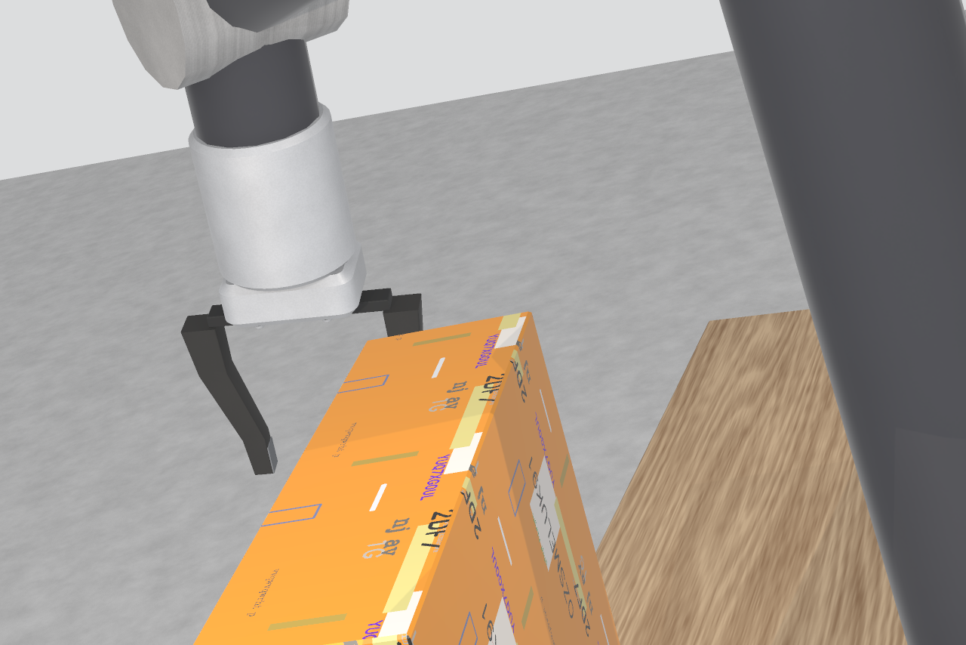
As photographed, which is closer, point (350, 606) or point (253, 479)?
point (350, 606)

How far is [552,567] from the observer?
504mm

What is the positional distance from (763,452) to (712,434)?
49mm

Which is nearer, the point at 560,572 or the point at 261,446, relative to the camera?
the point at 560,572

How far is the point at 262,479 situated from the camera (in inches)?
121.12

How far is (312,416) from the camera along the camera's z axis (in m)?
3.293

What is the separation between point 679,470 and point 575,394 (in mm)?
2010

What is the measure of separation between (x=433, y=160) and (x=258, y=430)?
12.901 feet

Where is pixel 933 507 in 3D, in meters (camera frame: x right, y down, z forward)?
(0.120, 0.049, 0.469)

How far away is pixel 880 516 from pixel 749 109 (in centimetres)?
407.2

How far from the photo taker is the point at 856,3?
433mm

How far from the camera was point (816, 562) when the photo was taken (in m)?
0.921

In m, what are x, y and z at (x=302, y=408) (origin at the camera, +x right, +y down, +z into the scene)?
(-0.342, 0.163, 3.342)

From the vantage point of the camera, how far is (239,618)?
0.398m

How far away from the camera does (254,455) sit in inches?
36.30

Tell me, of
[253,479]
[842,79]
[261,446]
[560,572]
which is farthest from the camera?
[253,479]

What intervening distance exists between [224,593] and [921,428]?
186mm

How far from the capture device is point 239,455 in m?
3.209

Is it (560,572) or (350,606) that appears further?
(560,572)

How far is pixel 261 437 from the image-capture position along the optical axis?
91.6 cm

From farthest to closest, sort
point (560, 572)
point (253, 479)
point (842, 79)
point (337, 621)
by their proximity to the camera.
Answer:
point (253, 479)
point (560, 572)
point (842, 79)
point (337, 621)

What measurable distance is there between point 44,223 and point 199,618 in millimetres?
2896

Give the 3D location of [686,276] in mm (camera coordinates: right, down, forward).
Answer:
(400, -91, 3474)
